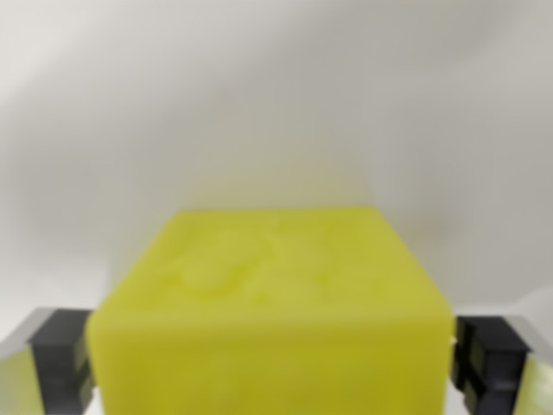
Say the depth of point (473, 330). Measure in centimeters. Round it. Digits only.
10
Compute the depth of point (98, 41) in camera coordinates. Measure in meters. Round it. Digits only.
0.10
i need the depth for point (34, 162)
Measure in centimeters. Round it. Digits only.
11
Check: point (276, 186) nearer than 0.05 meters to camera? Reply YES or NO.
NO
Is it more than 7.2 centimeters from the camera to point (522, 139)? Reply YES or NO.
YES
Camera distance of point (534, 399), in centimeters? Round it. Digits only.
9
